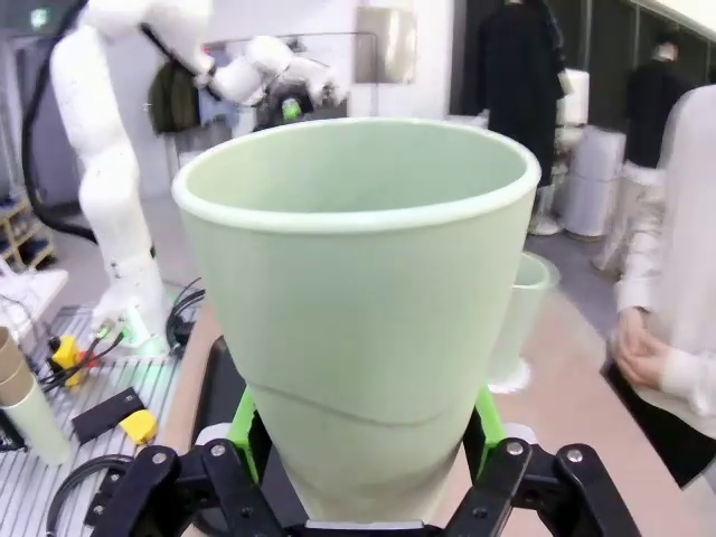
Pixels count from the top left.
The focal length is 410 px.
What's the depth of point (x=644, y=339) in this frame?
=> 516 millimetres
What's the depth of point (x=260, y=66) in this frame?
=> 811 millimetres
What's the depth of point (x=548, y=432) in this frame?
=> 424 millimetres
